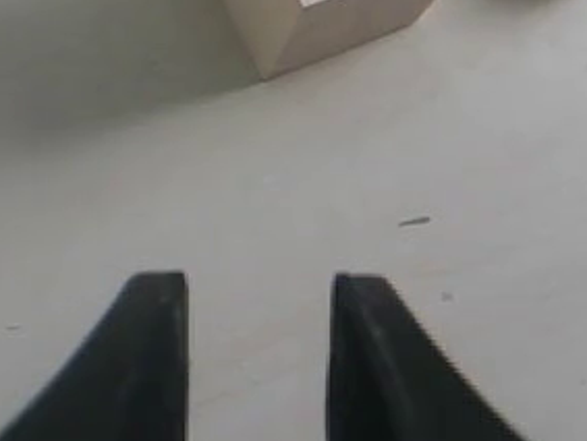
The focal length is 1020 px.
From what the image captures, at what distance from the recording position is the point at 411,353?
100 mm

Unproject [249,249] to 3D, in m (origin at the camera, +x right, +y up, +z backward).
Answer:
(-0.017, -0.011, -0.411)

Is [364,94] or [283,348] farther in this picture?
[364,94]

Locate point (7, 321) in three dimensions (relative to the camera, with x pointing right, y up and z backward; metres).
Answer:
(-0.106, -0.037, -0.386)

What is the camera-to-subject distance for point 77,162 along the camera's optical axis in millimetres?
405

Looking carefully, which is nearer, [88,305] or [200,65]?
[88,305]

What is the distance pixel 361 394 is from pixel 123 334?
28 millimetres

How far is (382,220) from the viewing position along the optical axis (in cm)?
42.4

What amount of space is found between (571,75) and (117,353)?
0.396 meters

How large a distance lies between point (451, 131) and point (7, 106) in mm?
186

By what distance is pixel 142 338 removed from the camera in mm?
101

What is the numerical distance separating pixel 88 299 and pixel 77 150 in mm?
59

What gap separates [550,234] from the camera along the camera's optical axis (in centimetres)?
43.8

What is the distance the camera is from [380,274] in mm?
419

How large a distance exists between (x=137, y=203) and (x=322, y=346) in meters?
0.091

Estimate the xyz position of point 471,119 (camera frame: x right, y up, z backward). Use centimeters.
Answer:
(7.7, 4.4, -44.3)

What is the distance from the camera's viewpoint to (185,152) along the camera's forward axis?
41.5 centimetres

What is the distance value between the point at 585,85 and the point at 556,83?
1.4 cm

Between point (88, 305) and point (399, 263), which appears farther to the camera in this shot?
point (399, 263)

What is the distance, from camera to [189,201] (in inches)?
16.15

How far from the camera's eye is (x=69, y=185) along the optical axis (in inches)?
15.83
